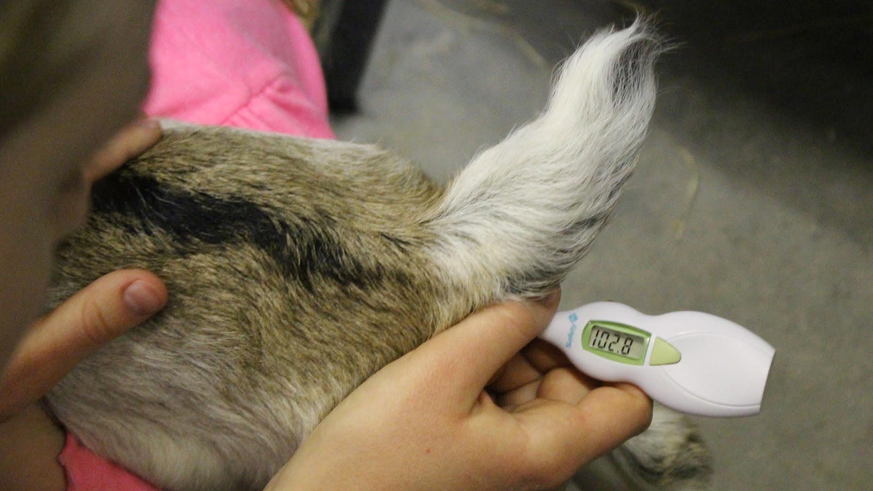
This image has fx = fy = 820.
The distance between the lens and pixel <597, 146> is 27 centimeters.
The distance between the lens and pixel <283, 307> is 27 centimeters.
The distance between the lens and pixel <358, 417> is 26 centimeters.
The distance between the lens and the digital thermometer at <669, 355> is 28 centimeters.
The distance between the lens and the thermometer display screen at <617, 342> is 29 centimeters.
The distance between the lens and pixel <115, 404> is 28 centimeters.
